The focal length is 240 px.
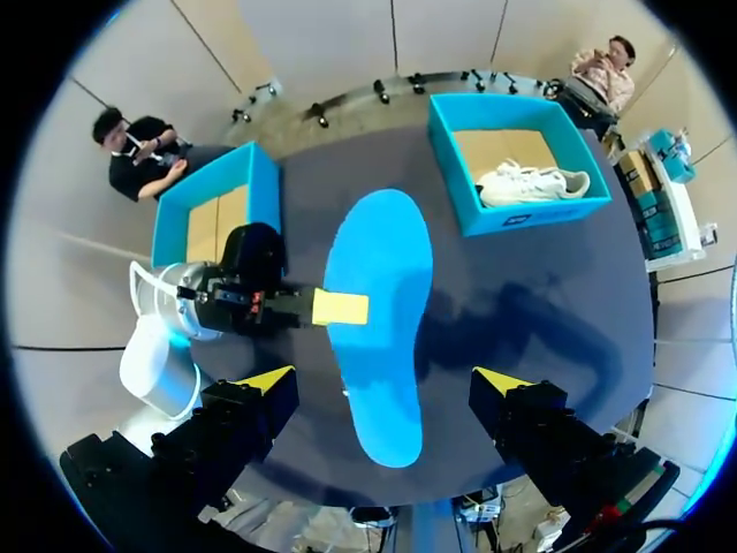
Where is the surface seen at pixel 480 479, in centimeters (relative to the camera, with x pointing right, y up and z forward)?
(24.1, -49.5, 42.6)

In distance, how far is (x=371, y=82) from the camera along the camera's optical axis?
1351mm

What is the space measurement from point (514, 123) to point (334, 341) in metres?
0.698

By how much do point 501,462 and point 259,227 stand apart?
68.3 centimetres

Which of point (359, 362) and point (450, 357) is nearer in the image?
point (359, 362)

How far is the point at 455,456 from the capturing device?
1.454 feet

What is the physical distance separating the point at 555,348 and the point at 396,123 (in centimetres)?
160.7

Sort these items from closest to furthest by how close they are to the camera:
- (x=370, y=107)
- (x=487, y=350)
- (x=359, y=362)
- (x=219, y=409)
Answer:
(x=219, y=409), (x=359, y=362), (x=487, y=350), (x=370, y=107)

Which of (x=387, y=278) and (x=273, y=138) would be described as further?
(x=273, y=138)

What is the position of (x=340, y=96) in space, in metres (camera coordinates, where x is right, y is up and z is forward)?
(-0.356, 1.493, 1.491)

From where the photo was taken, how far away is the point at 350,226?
0.208 meters

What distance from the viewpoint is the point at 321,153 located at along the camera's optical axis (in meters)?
0.557

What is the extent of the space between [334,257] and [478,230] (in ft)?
1.179

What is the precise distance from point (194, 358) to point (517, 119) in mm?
1136

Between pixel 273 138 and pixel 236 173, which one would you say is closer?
pixel 236 173

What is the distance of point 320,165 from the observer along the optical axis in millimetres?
553

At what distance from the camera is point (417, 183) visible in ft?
1.723

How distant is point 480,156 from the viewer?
1.690 ft

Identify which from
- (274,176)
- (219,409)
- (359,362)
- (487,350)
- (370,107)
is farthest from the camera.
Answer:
(370,107)

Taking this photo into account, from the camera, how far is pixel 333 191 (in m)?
0.540

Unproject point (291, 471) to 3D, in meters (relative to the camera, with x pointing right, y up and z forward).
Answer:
(-0.248, -0.503, 0.467)

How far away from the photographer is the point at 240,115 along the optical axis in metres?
1.549

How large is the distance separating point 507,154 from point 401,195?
19.78 inches
